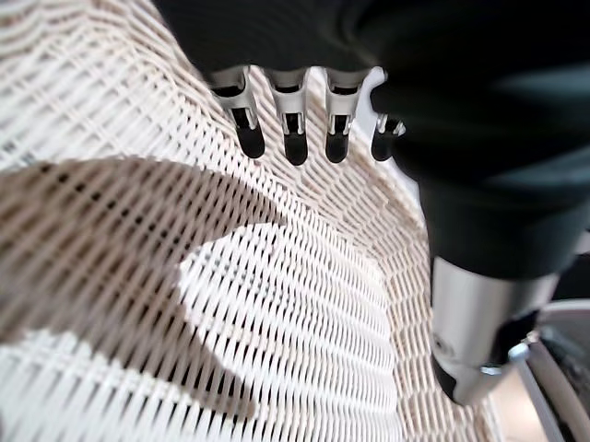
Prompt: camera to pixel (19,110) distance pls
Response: 10.6 centimetres.

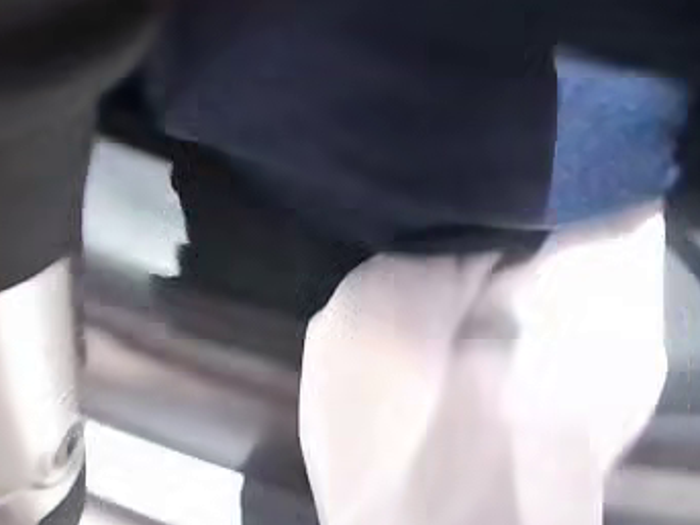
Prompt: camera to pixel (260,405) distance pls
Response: 15.4 centimetres.

